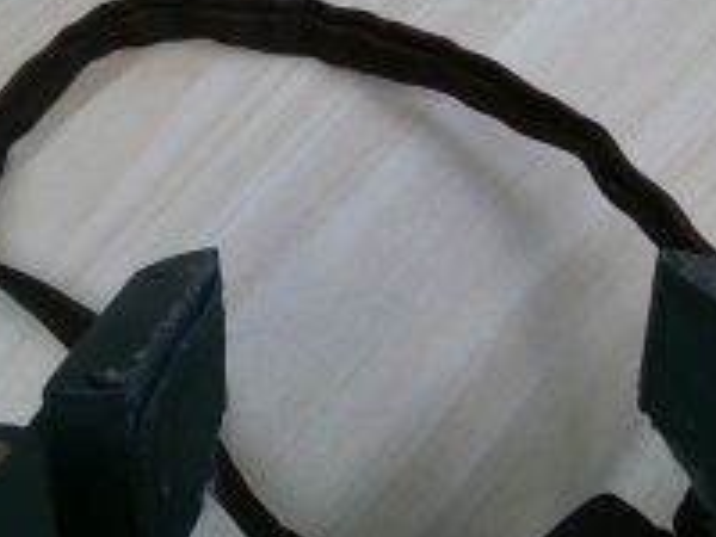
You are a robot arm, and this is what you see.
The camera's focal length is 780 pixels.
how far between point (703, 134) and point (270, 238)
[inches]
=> Roughly 3.6 inches.
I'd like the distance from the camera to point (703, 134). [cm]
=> Roughly 15.9 centimeters.
